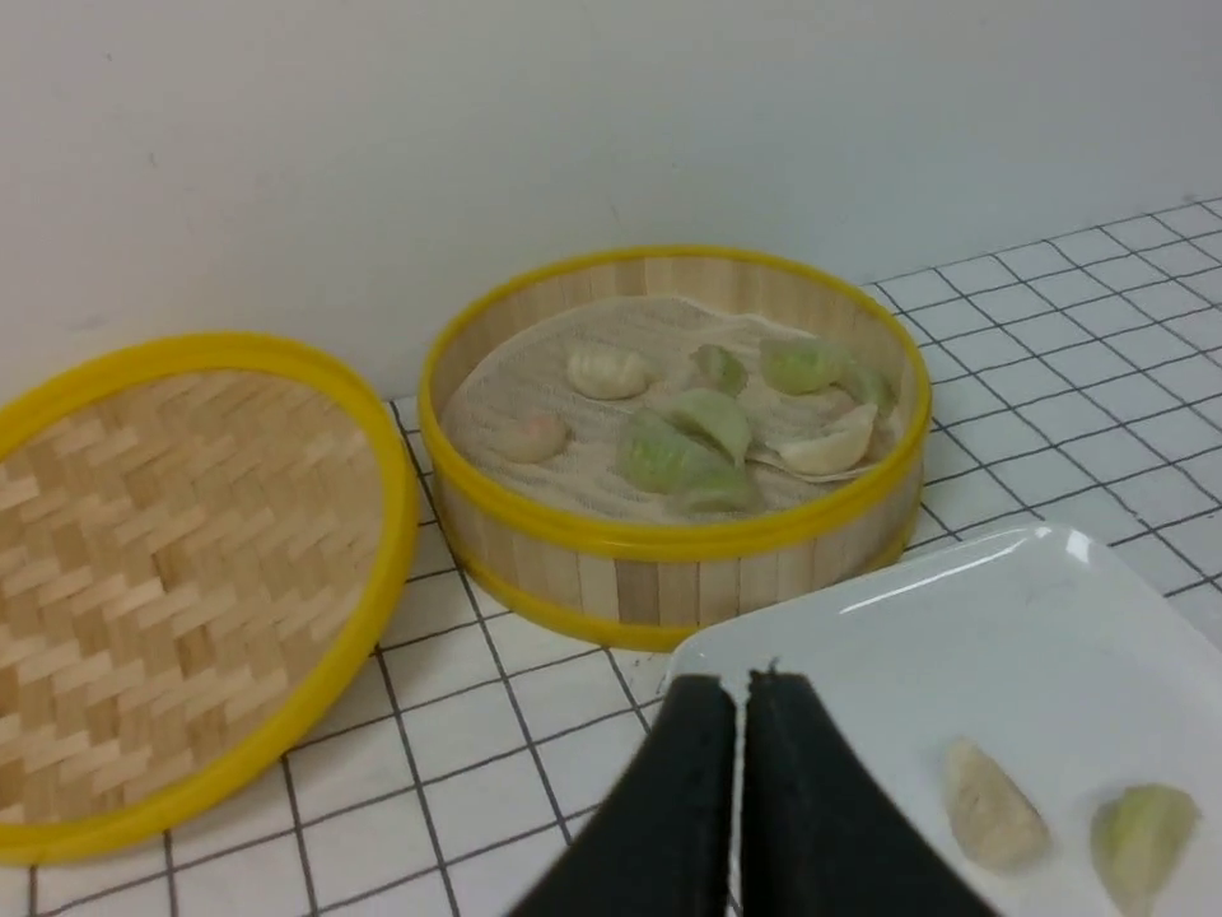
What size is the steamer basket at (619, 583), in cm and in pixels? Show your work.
Actual span ~ 25.6 cm
Edge pixels: (441, 522), (911, 340)
Span in pixels = sqrt((911 - 441)**2 + (522 - 340)**2) = 504 px
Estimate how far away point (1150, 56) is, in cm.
78.4
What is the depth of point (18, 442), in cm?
56.1
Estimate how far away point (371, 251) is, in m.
0.626
